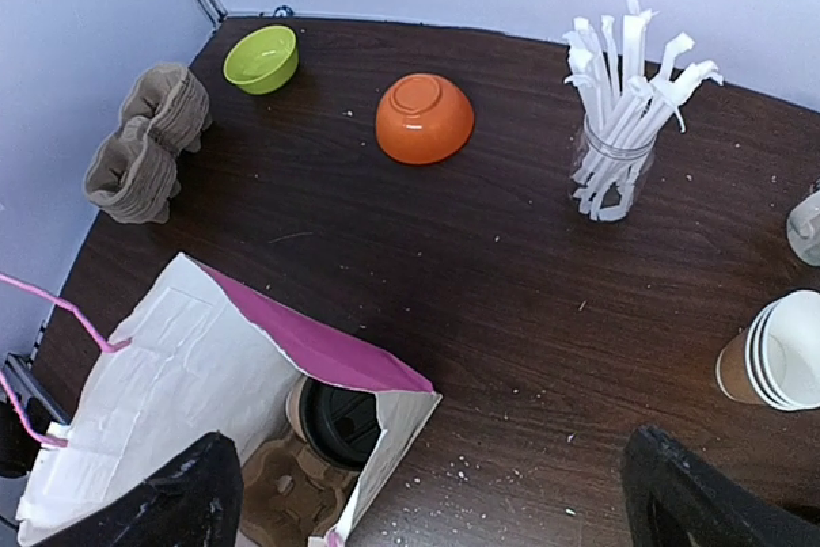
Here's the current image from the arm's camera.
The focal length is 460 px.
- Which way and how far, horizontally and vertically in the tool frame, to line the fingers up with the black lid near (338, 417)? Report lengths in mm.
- It's 59 millimeters left and 147 millimeters down in the gripper's frame.
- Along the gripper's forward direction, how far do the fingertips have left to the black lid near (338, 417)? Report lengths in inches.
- 5.7 inches ahead.
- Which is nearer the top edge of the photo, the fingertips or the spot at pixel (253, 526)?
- The fingertips are closer to the top edge than the spot at pixel (253, 526).
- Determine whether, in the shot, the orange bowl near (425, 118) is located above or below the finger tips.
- The orange bowl near (425, 118) appears above the finger tips in the shot.
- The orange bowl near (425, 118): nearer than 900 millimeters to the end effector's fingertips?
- yes
